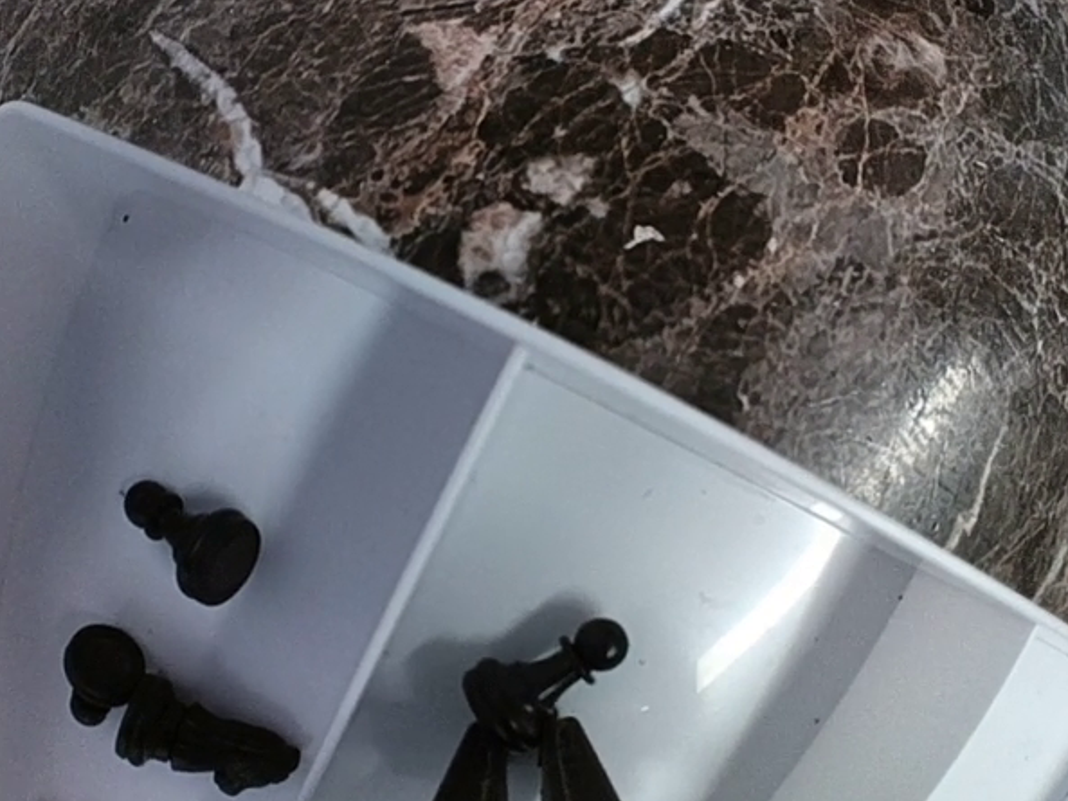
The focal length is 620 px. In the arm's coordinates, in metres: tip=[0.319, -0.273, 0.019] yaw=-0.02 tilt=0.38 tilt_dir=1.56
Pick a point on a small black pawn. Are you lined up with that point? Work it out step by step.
Small black pawn: pixel (215, 544)
Spot straight below the gripper: (526, 736)
Error right in the picture ~ -0.047 m
Error up in the picture ~ 0.035 m
Picture right, in the arm's axes = (cos(yaw), sin(yaw)) = (cos(-0.02), sin(-0.02)) = (1.000, -0.020)
Picture up, in the arm's axes = (-sin(yaw), cos(yaw)) = (0.020, 1.000)
Move = error right * picture right + error up * picture up = -0.047 * (1.000, -0.020) + 0.035 * (0.020, 1.000) = (-0.046, 0.036) m
Target = tip + move = (0.319, -0.273) + (-0.046, 0.036) = (0.273, -0.237) m
Distance to move = sqrt((-0.046)**2 + 0.036**2) = 0.058 m
Lined up (within 0.02 m)? 0.058 >= 0.02, so no
